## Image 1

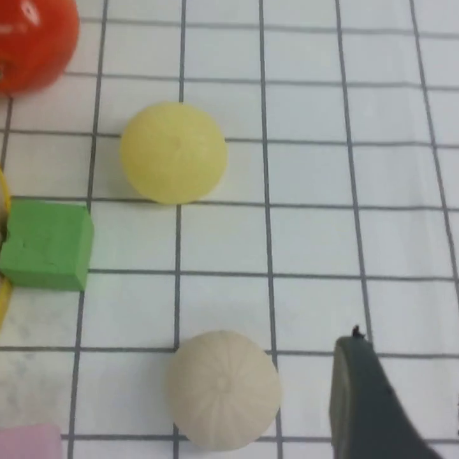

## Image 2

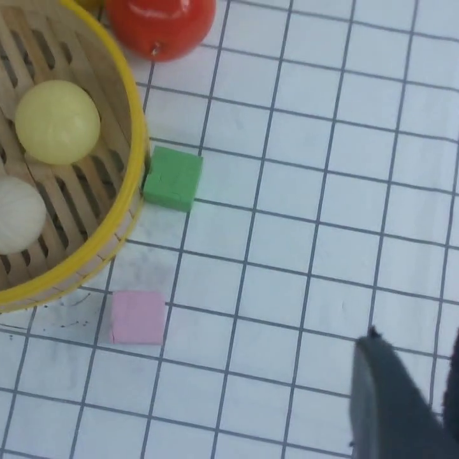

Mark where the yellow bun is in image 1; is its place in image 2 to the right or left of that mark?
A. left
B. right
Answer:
A
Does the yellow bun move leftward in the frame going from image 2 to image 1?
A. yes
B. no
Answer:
B
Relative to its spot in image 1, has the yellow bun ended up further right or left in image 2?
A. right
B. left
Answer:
B
